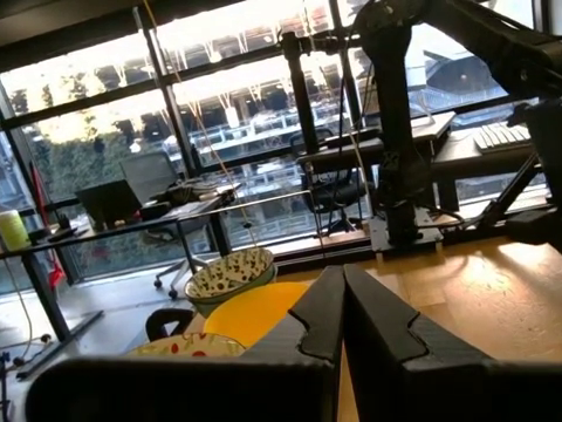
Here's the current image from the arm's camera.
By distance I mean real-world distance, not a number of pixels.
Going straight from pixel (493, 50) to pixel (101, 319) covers 3.12 meters.
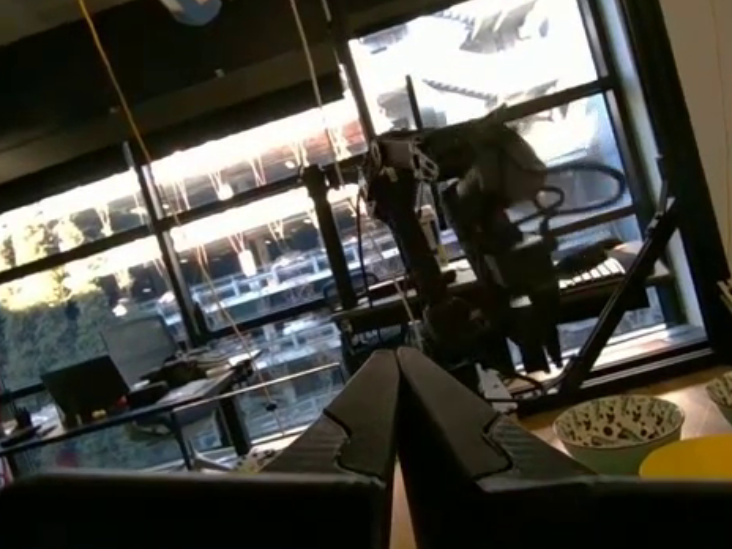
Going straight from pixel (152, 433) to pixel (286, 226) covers 1.60 meters.
